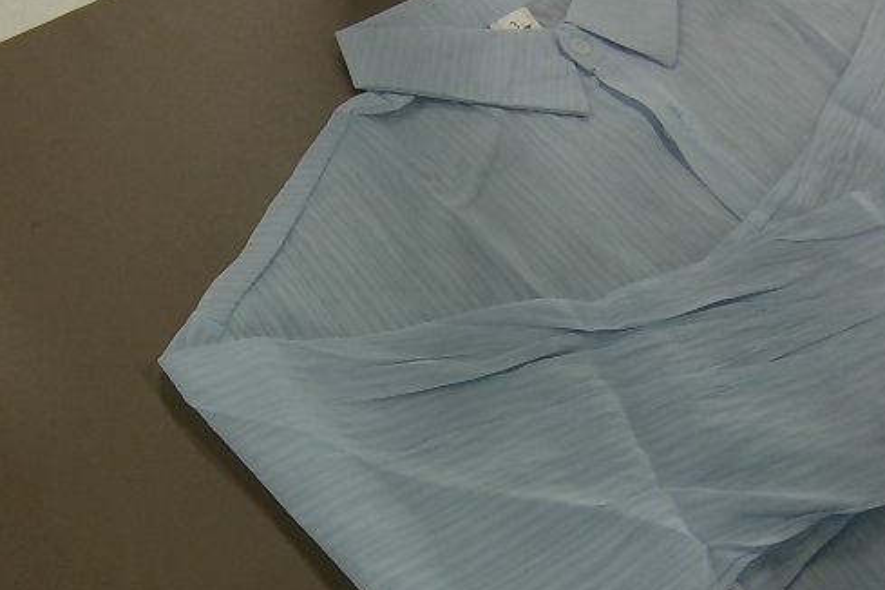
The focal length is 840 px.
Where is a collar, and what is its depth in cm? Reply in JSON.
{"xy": [433, 47], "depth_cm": 45.2}
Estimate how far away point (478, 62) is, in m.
0.45
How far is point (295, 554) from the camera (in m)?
0.33
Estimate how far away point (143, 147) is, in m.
0.42
